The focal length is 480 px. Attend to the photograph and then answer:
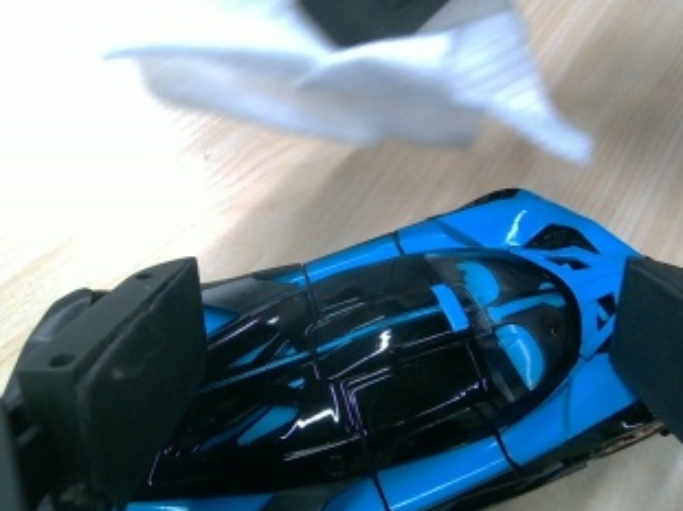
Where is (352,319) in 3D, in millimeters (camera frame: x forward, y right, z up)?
(103, 3, -14)

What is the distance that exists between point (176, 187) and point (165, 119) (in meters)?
0.041

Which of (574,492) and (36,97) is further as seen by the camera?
(36,97)

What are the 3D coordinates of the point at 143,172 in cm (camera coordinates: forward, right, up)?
(17.9, -7.3, 3.1)

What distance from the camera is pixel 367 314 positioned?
104 millimetres

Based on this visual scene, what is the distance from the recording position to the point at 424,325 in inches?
3.98

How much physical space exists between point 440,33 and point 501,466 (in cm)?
9.7

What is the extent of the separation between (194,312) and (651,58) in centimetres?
22.0

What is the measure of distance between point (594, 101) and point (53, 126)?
21.9 cm

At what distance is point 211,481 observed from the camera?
0.269ft

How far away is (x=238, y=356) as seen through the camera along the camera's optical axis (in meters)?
0.095

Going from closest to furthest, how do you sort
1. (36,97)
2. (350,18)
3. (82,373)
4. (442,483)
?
(82,373), (442,483), (350,18), (36,97)

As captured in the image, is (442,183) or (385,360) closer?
(385,360)

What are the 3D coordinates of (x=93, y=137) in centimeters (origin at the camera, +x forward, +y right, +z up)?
(19.3, -9.8, 4.7)

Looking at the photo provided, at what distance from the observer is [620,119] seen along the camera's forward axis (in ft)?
0.586

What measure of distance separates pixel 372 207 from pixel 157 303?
0.322 ft

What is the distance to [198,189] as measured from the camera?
171 mm

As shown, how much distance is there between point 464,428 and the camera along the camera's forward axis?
92 millimetres

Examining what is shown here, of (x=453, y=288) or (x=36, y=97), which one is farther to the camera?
(x=36, y=97)

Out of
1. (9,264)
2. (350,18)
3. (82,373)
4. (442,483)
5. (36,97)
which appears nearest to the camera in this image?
(82,373)

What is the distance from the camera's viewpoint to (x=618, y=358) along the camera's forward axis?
88 millimetres

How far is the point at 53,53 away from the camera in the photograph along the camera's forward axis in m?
0.232

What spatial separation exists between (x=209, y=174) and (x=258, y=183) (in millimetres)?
19
